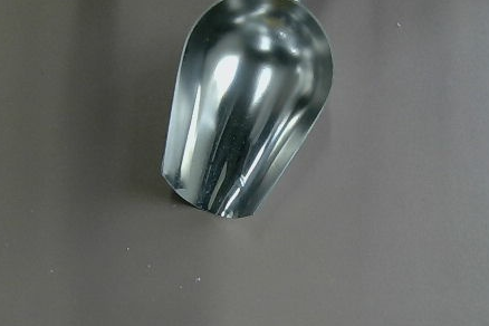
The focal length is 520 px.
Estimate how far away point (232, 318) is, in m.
0.36
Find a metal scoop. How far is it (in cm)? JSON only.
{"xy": [253, 79], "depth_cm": 34.1}
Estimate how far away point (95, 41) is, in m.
0.37
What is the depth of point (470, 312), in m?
0.36
